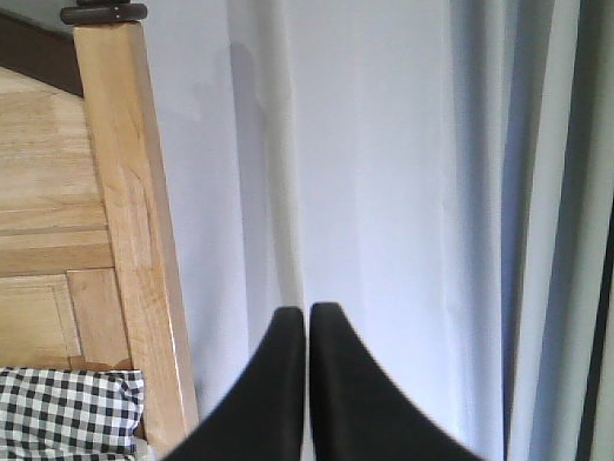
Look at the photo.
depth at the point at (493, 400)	40.0 in.
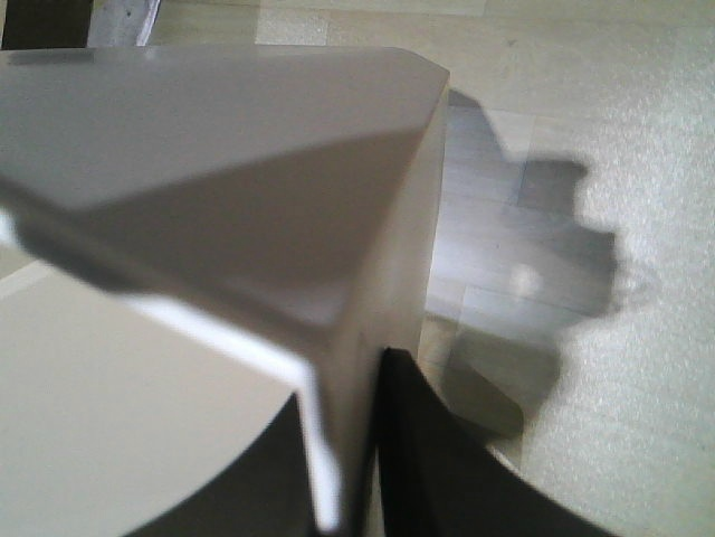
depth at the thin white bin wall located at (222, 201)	3.4 in.
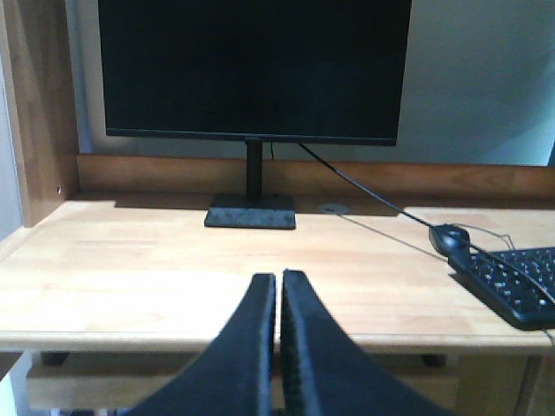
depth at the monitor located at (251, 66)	30.5 in.
